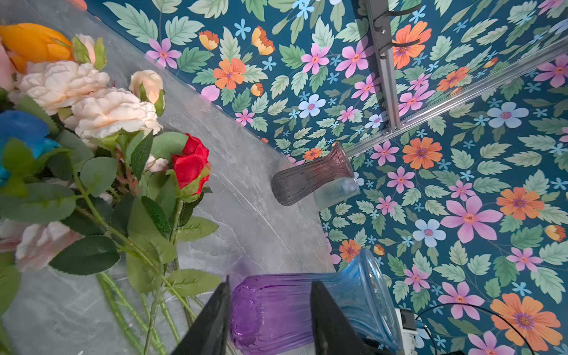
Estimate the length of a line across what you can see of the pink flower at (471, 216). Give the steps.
Actual size ≈ 14.4 cm
Opposite edges: (465, 242), (477, 196)
Apparent size = √((477 − 465)² + (242 − 196)²) = 48 px
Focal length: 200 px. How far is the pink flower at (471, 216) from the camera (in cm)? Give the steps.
Distance from the camera = focal length × actual size / apparent size = 200 × 14.4 / 48 = 60.0 cm
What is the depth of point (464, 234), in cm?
62.8
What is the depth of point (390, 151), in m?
0.808
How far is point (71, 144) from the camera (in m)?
0.171
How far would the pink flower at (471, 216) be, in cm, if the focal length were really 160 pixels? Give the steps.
Distance from the camera = focal length × actual size / apparent size = 160 × 14.4 / 48 = 48.0 cm
